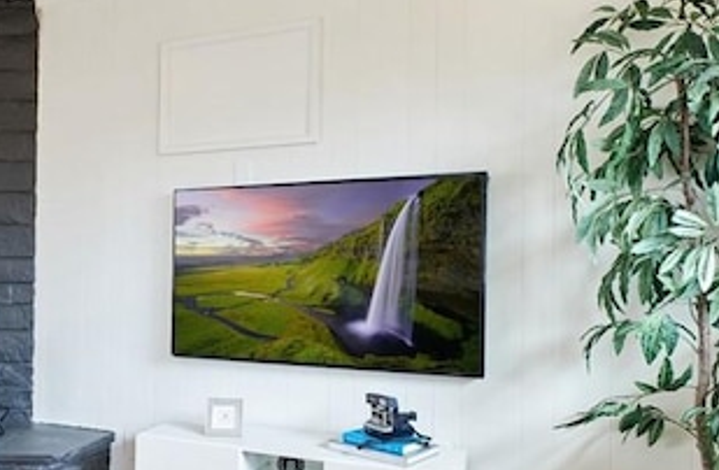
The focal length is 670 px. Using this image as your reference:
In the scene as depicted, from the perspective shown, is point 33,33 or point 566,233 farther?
point 33,33

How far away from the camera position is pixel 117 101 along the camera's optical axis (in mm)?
2789

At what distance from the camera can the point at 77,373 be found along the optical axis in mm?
2735

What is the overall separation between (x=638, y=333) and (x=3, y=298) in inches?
95.4

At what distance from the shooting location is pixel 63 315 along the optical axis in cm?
276

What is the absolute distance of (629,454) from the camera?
2.27 m

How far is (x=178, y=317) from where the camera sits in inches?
102

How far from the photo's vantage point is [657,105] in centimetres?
233

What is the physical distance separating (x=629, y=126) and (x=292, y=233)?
3.65ft

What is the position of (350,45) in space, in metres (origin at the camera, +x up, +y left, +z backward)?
(0.69, 0.06, -2.58)

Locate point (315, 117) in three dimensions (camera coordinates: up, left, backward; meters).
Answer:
(0.44, 0.18, -2.58)

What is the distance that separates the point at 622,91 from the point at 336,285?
3.44 feet

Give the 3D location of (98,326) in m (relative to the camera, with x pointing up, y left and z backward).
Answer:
(-0.40, 1.13, -2.73)

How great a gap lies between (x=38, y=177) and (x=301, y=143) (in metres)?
1.24

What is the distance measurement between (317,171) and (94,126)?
1.04 m

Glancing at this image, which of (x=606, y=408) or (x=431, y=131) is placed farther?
(x=431, y=131)

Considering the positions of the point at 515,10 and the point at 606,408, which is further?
the point at 515,10

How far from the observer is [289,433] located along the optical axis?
7.95ft

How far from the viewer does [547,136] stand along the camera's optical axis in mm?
2392

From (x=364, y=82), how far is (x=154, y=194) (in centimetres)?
95

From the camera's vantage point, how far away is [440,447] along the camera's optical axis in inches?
91.7
